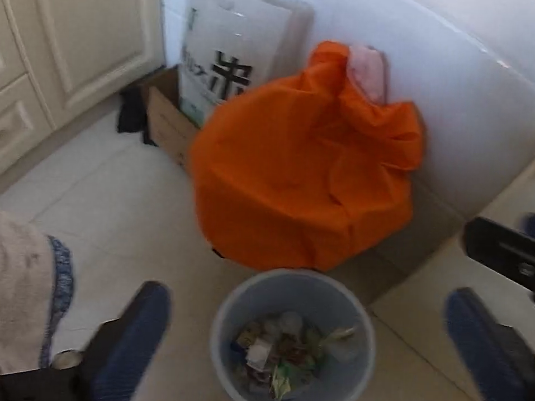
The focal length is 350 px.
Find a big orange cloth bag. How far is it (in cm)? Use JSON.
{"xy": [311, 158], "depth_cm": 54.7}
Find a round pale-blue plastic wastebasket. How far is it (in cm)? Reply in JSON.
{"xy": [294, 345], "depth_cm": 67.0}
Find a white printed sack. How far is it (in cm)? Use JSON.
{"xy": [227, 52], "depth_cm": 58.4}
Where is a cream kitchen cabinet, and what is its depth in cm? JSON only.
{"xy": [81, 1], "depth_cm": 61.6}
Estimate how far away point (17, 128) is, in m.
0.68
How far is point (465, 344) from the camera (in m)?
0.09
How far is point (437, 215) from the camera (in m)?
0.65
